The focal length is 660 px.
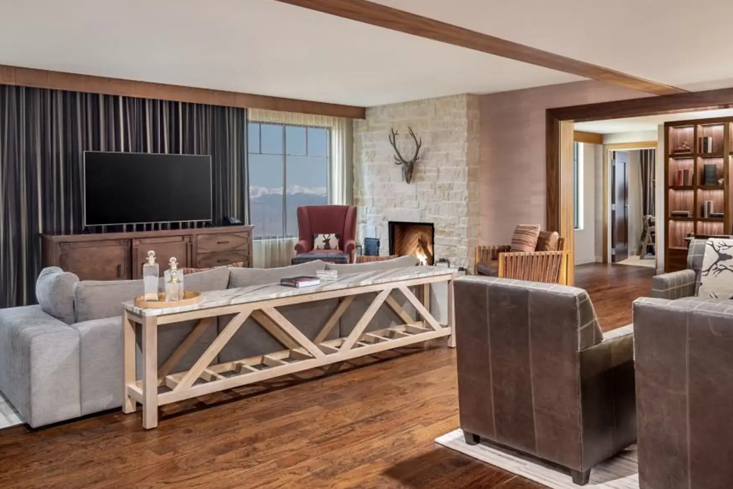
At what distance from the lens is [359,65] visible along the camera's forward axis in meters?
6.42

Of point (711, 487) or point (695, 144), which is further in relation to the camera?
point (695, 144)

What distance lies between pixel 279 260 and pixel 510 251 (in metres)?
3.54

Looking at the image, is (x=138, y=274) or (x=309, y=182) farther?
(x=309, y=182)

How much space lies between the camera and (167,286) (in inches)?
145

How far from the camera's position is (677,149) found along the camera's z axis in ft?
29.2

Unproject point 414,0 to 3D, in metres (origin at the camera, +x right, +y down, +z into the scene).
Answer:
(0.30, -1.49, 4.01)

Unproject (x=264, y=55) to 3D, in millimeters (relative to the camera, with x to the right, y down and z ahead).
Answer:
(-880, -1680, 6024)

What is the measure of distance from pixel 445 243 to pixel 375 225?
1368 mm

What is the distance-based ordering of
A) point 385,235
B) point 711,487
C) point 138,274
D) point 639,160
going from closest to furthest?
point 711,487
point 138,274
point 385,235
point 639,160

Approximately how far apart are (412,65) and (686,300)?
4701mm

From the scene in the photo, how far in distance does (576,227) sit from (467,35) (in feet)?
21.1

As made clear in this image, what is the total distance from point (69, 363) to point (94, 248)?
3848 millimetres

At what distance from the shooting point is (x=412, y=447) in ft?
10.3

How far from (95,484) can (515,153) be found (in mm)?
6283

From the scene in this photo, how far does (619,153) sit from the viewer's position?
36.8 ft

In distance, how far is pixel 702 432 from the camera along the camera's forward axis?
2.12m

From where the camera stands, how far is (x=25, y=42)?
5.63 m

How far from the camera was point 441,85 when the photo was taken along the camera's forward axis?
766 cm

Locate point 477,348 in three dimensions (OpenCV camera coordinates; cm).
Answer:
(51, 47, 294)

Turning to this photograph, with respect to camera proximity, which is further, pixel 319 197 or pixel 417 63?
pixel 319 197

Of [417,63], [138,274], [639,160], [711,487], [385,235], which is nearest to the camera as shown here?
[711,487]

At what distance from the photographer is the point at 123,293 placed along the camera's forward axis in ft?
13.2
